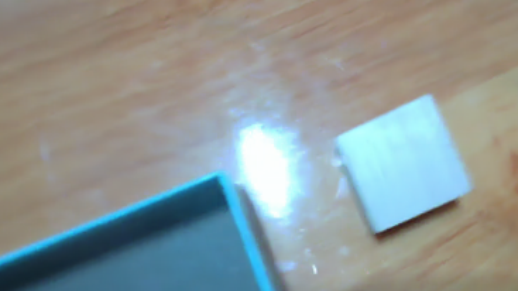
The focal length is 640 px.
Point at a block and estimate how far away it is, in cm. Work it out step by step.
Pixel: (402, 163)
Edges: (353, 186), (453, 141)
Span in pixels = √((453 − 353)² + (186 − 141)²) = 110 px
Actual span ≈ 5.0 cm
Depth = focal length × actual span ÷ span in pixels = 640 × 5.0 ÷ 110 = 29.1 cm
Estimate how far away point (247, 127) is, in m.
0.35
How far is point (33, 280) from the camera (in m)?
0.34
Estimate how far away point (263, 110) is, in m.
0.35
